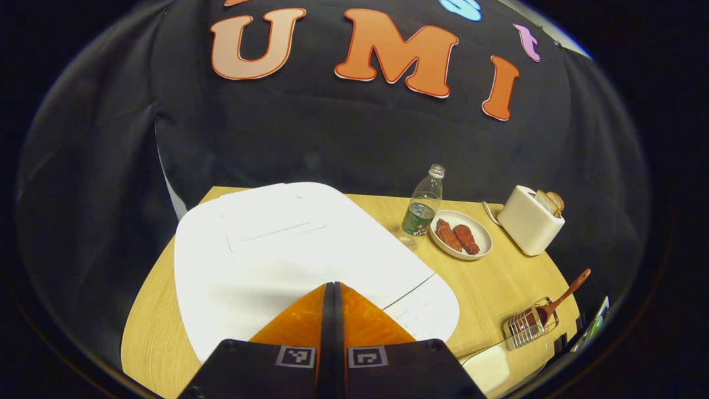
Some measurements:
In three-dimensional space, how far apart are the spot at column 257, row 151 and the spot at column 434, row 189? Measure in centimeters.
57.1 centimeters

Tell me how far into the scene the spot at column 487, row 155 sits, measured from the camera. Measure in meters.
0.693 meters

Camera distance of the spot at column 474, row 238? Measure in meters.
0.522 meters

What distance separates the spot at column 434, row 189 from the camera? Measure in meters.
0.384 meters

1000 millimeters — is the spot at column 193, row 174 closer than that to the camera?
yep

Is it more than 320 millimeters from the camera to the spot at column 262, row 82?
yep

